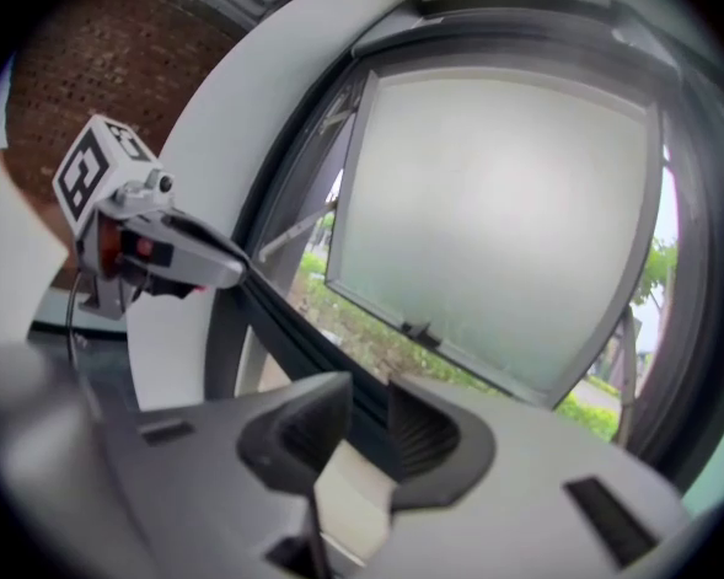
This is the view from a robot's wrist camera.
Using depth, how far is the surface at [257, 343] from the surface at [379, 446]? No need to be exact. 56 centimeters
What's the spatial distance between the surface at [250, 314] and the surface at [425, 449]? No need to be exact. 45 centimeters
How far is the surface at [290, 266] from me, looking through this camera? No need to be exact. 64 centimeters
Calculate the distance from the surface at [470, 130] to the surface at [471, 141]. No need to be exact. 3 centimeters
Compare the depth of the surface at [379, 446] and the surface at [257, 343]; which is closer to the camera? the surface at [379, 446]
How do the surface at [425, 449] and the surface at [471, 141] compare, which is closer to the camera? the surface at [425, 449]
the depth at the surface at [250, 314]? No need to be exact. 41 centimeters
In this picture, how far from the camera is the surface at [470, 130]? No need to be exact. 32 centimeters
